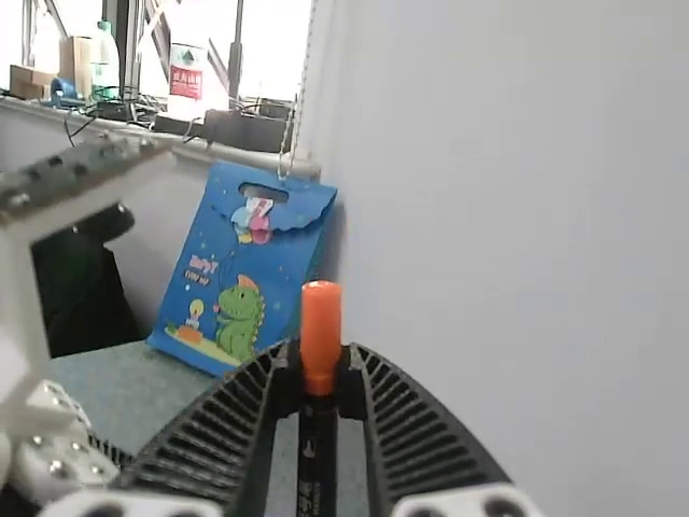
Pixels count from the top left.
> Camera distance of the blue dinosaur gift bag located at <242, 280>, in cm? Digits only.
60.6
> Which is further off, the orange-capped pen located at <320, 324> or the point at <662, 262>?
point at <662, 262>
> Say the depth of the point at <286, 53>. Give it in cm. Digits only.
84.4
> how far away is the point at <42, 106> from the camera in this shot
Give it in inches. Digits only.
45.2
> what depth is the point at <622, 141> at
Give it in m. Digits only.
0.404
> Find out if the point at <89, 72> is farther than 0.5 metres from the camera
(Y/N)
Y
